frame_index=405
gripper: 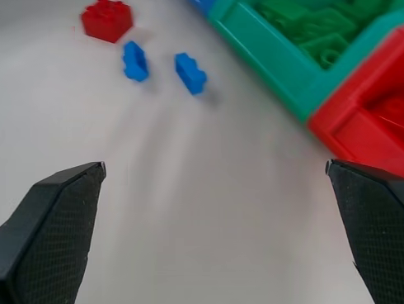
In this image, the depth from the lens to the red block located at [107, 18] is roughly 257 mm.
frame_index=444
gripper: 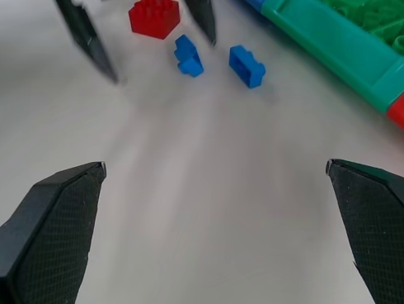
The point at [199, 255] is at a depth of 154 mm.
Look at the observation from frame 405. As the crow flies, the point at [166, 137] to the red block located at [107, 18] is 120 mm.
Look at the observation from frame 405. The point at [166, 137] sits 210 mm from the camera.
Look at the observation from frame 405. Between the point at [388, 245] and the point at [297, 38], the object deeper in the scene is the point at [297, 38].
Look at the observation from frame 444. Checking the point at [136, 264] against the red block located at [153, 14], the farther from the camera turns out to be the red block located at [153, 14].
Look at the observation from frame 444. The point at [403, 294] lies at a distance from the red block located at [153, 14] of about 243 mm.
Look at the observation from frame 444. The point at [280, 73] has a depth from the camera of 230 mm.
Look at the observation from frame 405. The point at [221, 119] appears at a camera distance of 220 mm.
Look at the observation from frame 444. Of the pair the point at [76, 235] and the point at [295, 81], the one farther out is the point at [295, 81].
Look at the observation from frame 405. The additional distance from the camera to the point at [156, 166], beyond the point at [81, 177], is 115 mm.
